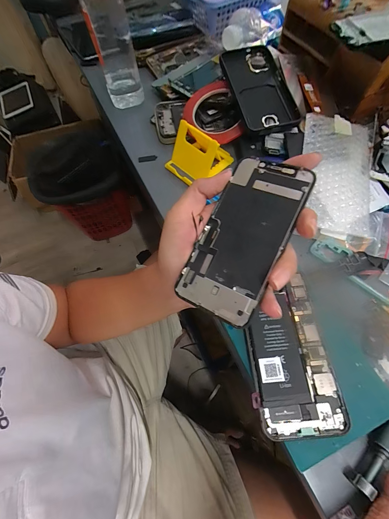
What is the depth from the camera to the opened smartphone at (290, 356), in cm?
22.7
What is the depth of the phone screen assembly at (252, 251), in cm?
20.5
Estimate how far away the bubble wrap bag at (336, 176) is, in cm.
30.6
